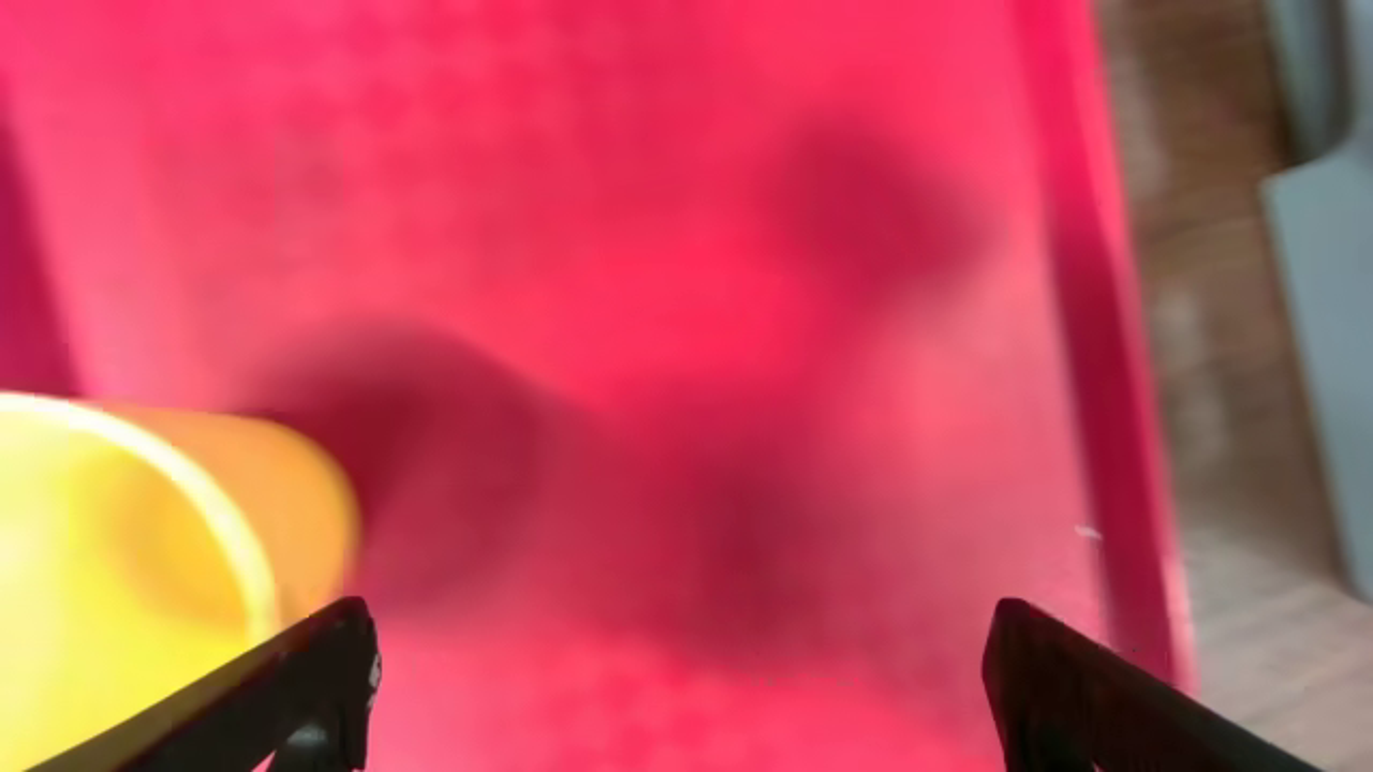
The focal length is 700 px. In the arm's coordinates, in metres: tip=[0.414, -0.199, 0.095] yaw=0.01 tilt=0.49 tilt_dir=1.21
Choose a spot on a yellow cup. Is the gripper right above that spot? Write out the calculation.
Yellow cup: pixel (179, 517)
Going straight down, the gripper lands at: (614, 508)
Error right in the picture ≈ -0.106 m
Error up in the picture ≈ 0.001 m
Picture right, in the arm's axes = (cos(yaw), sin(yaw)) = (cos(0.01), sin(0.01)) = (1.000, 0.010)
Picture up, in the arm's axes = (-sin(yaw), cos(yaw)) = (-0.010, 1.000)
Move = error right × picture right + error up × picture up = -0.106 × (1.000, 0.010) + 0.001 × (-0.010, 1.000) = (-0.106, 0.000) m
New position = tip + move = (0.414, -0.199) + (-0.106, 0.000) = (0.308, -0.199) m
Distance to move = √((-0.106)² + 0.000²) = 0.106 m
Lined up (within 0.02 m)? 0.106 ≥ 0.02, so no
